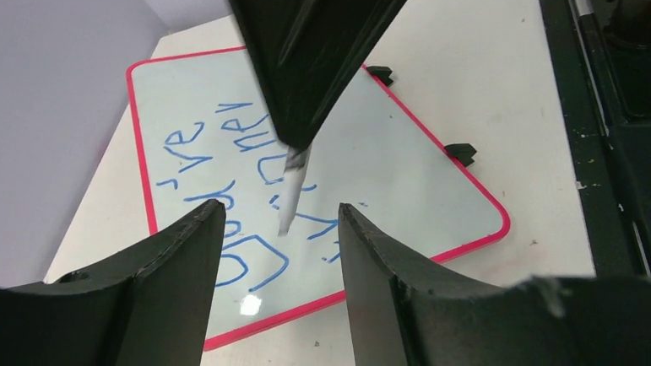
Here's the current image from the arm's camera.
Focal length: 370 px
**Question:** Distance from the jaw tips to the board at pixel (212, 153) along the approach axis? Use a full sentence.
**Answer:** Counting only the direction the gripper points, the board is ahead of the jaw tips by 14.1 centimetres.

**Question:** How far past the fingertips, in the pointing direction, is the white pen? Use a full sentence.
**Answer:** The approach depth from the fingertips to the white pen is about 2.0 centimetres.

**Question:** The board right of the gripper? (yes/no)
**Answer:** no

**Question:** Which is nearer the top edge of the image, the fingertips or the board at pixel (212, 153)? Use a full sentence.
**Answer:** The board at pixel (212, 153) is closer to the top edge than the fingertips.

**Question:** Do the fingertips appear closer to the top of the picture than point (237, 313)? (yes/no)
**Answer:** Yes.

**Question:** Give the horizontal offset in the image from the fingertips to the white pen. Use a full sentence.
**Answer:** The off-center distance of the white pen from the gripper centerline is 0.7 centimetres right.

